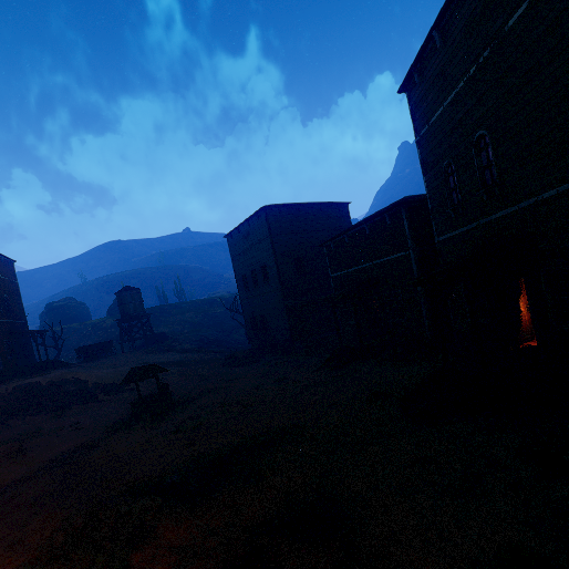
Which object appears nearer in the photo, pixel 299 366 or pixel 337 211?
pixel 299 366

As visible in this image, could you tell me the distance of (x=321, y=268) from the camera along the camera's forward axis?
28.3 metres

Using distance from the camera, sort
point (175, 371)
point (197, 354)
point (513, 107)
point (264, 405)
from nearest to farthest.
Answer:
point (513, 107)
point (264, 405)
point (175, 371)
point (197, 354)

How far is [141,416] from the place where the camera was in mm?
16430

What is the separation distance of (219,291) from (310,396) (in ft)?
207

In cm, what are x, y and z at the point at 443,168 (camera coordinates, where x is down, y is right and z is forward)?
(-396, 551, 1253)

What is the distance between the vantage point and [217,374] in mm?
24466

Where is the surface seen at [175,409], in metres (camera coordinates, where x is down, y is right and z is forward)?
(6.00, -5.20, 16.60)

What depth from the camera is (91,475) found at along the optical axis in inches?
414

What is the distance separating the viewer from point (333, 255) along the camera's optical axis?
73.7 ft

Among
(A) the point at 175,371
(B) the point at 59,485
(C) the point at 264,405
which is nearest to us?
(B) the point at 59,485

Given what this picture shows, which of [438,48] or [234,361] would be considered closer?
[438,48]

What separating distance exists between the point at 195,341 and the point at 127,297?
8685 mm

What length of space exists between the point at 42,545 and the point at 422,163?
52.2 ft

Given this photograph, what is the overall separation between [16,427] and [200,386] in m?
10.9

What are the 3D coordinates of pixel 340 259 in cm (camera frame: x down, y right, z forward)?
(-145, 344, 2180)

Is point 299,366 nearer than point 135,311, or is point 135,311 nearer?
point 299,366

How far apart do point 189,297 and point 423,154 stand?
65978 millimetres

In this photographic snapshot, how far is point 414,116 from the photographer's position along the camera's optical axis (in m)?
14.1

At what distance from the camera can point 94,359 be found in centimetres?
3398

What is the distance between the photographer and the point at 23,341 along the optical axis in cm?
3370

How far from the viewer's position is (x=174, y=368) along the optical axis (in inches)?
1090

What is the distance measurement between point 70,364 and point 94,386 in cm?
1189
